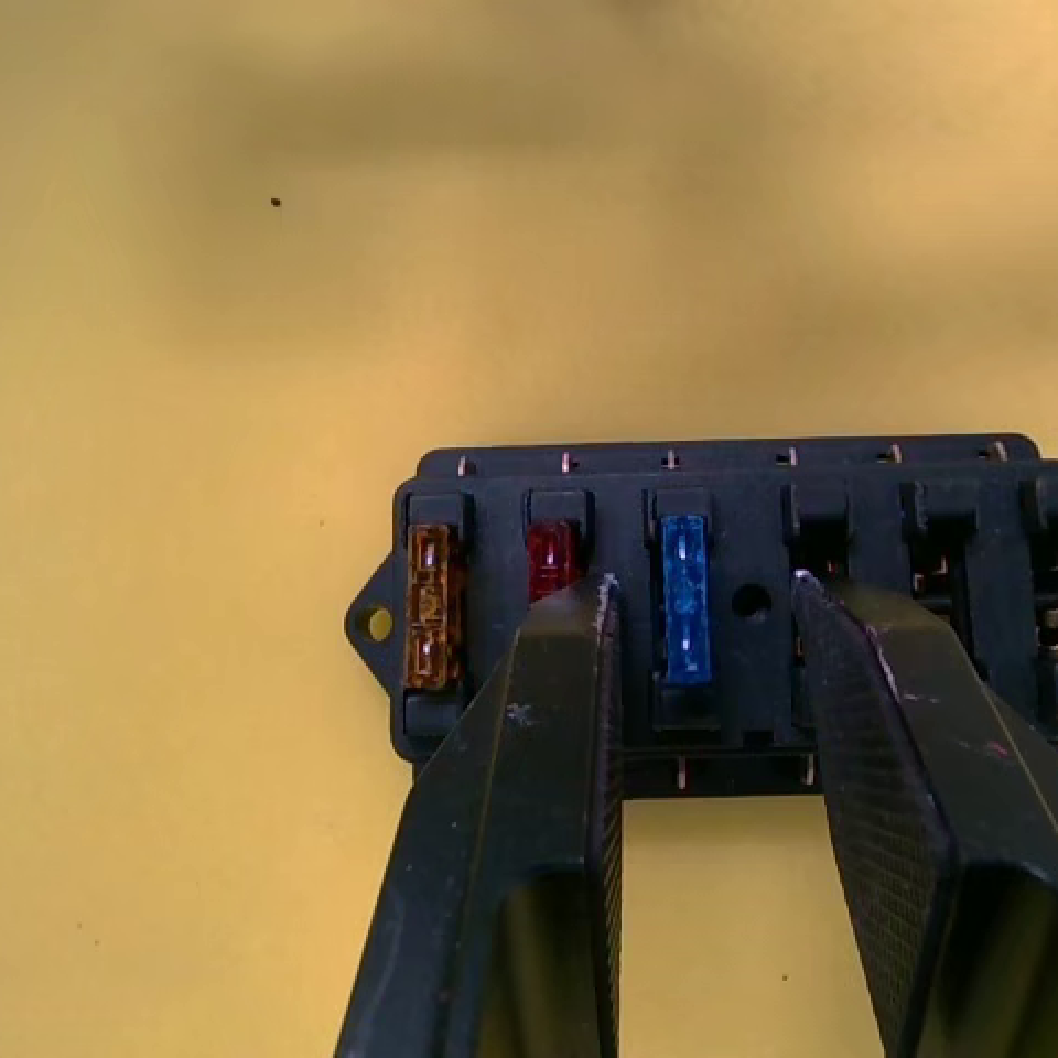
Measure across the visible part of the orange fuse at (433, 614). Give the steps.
Actual size ≈ 2.0 cm
Endpoints: (433, 525), (433, 691)
Size in pixels = 691 - 525 = 166 px
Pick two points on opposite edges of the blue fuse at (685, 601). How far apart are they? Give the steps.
Actual size ≈ 2.0 cm
Endpoints: (682, 516), (689, 683)
Size in pixels = √((689 - 682)² + (683 - 516)²) = 167 px
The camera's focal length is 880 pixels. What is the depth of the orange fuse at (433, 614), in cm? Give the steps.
Distance from the camera = focal length × actual size / size in pixels = 880 × 2.0 / 166 = 10.6 cm
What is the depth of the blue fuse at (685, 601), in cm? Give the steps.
Distance from the camera = focal length × actual size / size in pixels = 880 × 2.0 / 167 = 10.5 cm
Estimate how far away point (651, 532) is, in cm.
10.7
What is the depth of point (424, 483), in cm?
11.1
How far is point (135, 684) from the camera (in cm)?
13.1
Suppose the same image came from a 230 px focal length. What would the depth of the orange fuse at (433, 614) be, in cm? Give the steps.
Distance from the camera = focal length × actual size / size in pixels = 230 × 2.0 / 166 = 2.8 cm
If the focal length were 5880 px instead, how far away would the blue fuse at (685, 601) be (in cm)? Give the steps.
Distance from the camera = focal length × actual size / size in pixels = 5880 × 2.0 / 167 = 70.4 cm
